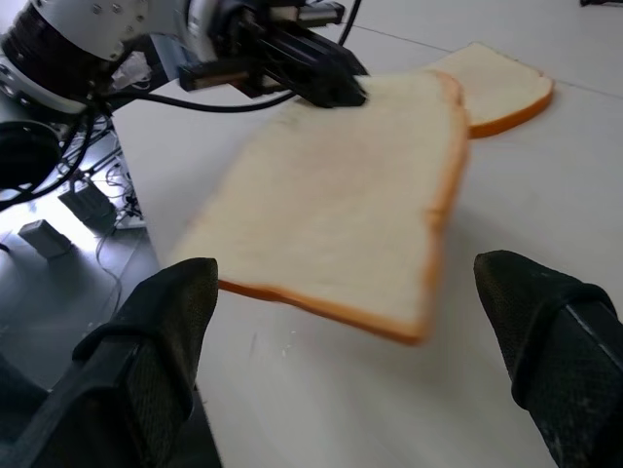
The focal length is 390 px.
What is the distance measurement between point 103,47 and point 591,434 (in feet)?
1.00

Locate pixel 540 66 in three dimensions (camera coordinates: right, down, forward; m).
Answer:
(0.217, -0.159, 0.360)

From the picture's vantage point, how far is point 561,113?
31.3 cm

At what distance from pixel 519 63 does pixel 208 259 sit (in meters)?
0.38

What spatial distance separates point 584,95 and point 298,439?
1.131 ft

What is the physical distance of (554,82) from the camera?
34.0cm

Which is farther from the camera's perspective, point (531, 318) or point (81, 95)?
point (81, 95)

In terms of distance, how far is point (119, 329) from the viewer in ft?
0.21

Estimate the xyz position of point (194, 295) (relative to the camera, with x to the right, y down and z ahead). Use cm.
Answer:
(-2.6, 1.4, 8.6)

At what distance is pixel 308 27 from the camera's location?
0.23 metres

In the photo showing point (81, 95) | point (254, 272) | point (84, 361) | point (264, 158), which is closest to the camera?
point (84, 361)

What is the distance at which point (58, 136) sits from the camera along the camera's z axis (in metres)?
0.29

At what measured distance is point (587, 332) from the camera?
6.1cm

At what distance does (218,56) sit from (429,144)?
0.13m

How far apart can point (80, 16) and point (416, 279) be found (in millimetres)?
255

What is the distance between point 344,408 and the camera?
8.23 inches

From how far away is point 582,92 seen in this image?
320 millimetres

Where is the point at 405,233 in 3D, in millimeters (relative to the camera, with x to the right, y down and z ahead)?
(36, -1, 145)

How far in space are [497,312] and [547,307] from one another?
1.9cm

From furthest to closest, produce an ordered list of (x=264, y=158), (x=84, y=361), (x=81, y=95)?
(x=81, y=95)
(x=264, y=158)
(x=84, y=361)

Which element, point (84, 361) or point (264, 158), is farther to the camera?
point (264, 158)

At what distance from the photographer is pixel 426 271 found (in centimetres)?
13.7

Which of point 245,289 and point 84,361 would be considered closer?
point 84,361
